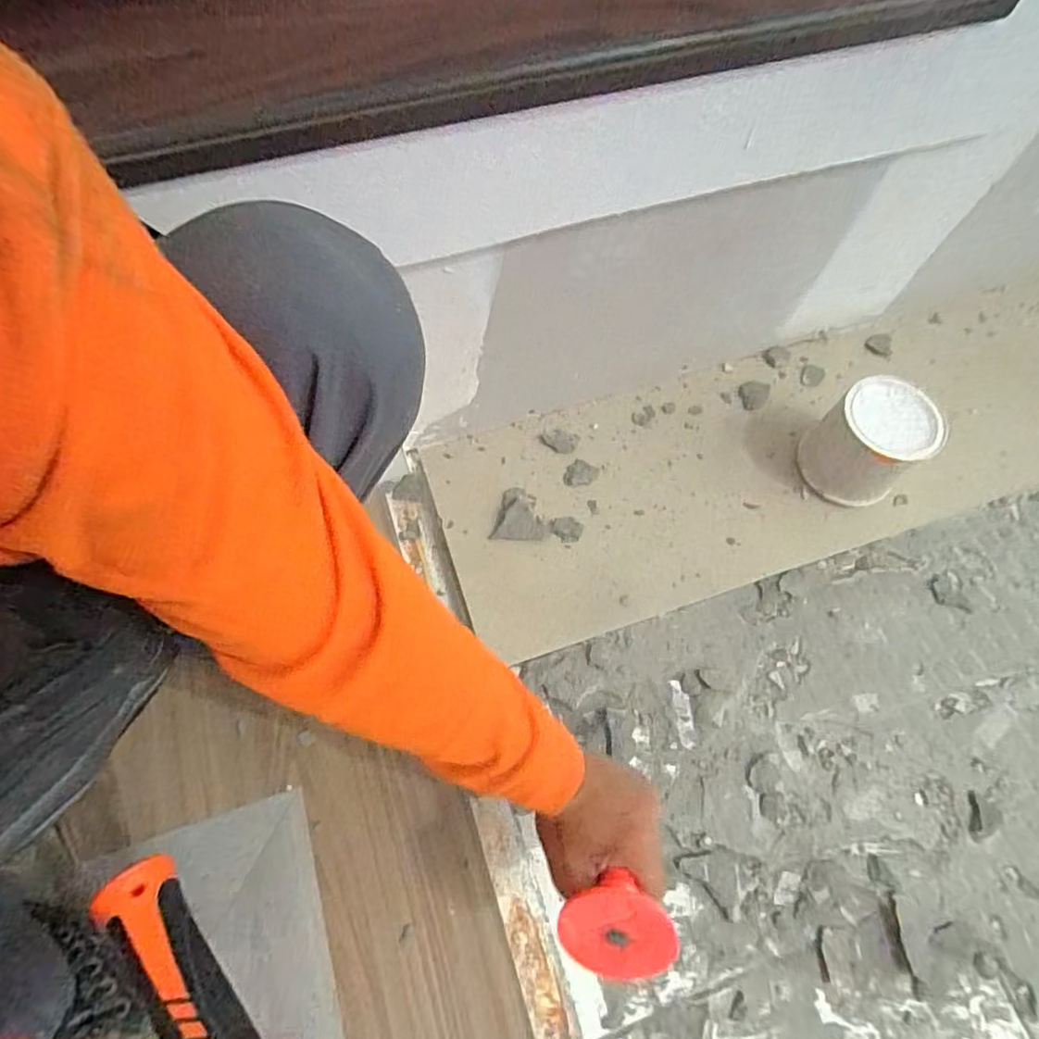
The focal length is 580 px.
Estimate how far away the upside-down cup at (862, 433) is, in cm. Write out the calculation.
Endpoints: (809, 490), (926, 394)
True size ≈ 17.0 cm
Apparent size = √((926 − 809)² + (490 − 394)²) = 151 px
Distance from the camera = focal length × true size ÷ apparent size = 580 × 17.0 ÷ 151 = 65.3 cm
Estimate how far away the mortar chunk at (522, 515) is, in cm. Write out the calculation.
Endpoints: (489, 533), (549, 533)
True size ≈ 6.8 cm
Apparent size = 549 − 489 = 60 px
Distance from the camera = focal length × true size ÷ apparent size = 580 × 6.8 ÷ 60 = 65.7 cm
